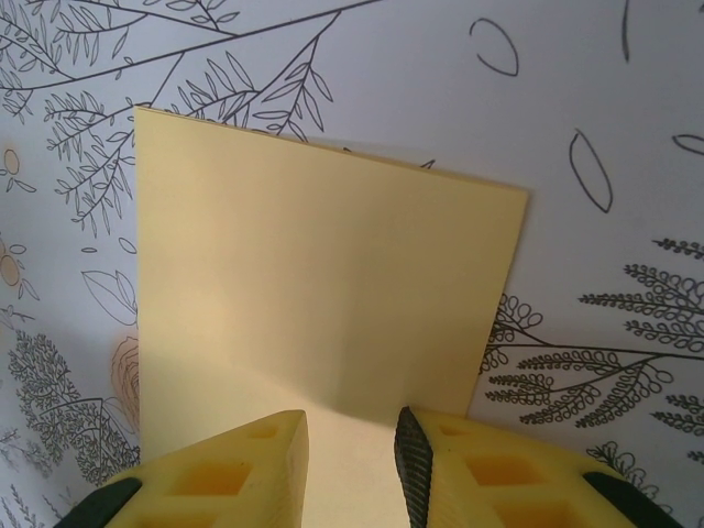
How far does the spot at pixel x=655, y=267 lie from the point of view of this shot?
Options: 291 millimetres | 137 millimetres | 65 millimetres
65 millimetres
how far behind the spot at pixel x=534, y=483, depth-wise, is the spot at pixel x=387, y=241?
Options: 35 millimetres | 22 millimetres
22 millimetres
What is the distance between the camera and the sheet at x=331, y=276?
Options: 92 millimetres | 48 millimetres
92 millimetres
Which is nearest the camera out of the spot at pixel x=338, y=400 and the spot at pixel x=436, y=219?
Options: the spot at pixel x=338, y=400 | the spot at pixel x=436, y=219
the spot at pixel x=436, y=219
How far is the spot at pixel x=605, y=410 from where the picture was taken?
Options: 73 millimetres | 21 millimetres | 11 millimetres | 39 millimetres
73 millimetres
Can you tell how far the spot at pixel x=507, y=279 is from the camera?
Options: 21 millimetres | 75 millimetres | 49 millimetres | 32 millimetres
75 millimetres
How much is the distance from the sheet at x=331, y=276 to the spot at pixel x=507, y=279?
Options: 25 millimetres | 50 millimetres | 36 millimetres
36 millimetres
